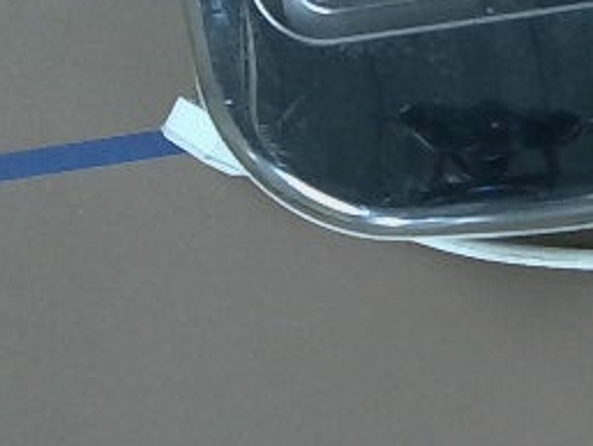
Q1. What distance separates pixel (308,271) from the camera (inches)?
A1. around 16 inches

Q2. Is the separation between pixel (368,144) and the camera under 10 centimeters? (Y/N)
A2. N

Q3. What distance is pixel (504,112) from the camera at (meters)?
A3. around 0.21 meters

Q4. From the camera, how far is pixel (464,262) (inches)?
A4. around 16 inches

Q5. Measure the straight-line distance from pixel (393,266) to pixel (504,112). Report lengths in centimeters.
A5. around 19 centimeters

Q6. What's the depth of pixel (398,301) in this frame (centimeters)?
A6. around 40 centimeters

